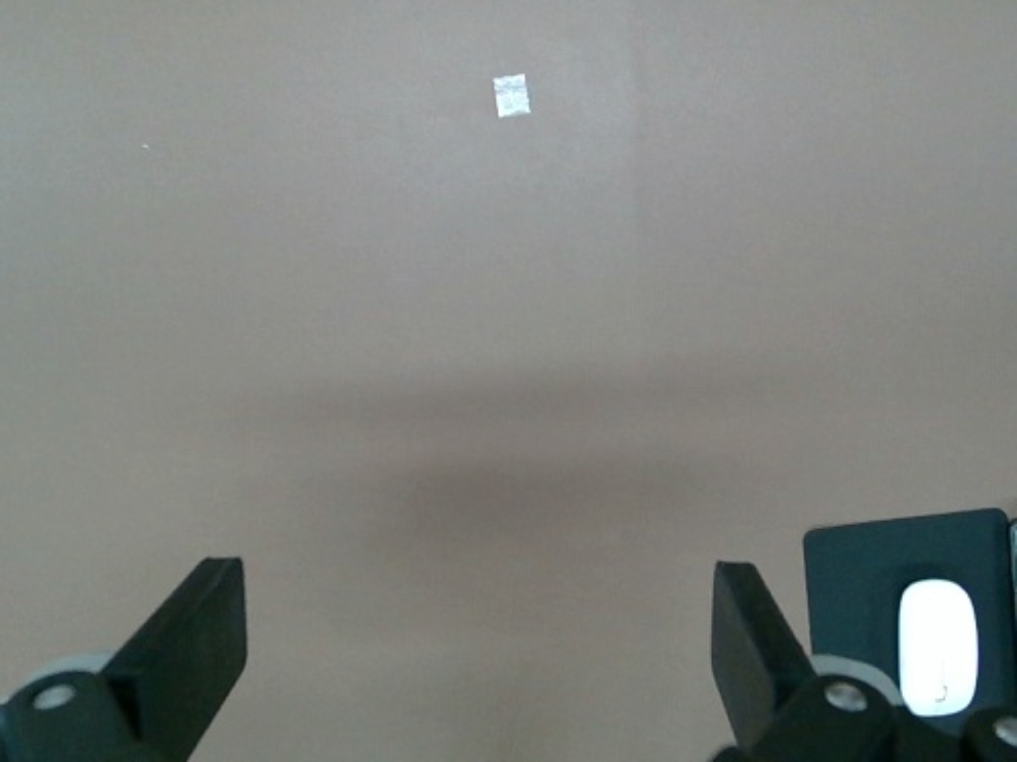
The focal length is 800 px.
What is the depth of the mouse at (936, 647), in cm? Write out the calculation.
True size ≈ 6.1 cm
Opposite edges: (899, 647), (977, 647)
Size in pixels = 977 - 899 = 78 px
Distance = focal length · true size / size in pixels = 800 · 6.1 / 78 = 62.6 cm
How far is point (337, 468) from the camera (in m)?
0.62
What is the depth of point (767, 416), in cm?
61.5
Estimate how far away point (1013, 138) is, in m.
0.59
